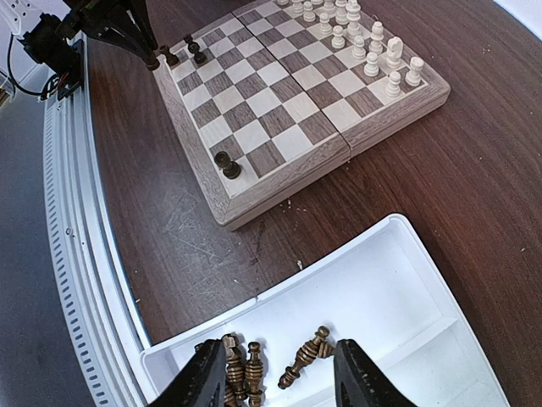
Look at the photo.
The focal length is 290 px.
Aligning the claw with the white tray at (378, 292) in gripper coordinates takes 8.9 centimeters right and 8.0 centimeters down.
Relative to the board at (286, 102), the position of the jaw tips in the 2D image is lower.
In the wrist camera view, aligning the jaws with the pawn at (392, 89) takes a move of 11.6 centimeters right and 8.7 centimeters up.
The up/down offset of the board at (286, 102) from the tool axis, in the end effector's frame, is 6.6 centimeters up.
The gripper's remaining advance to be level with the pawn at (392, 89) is 22.0 centimeters.
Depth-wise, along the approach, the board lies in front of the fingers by 24.3 centimeters.
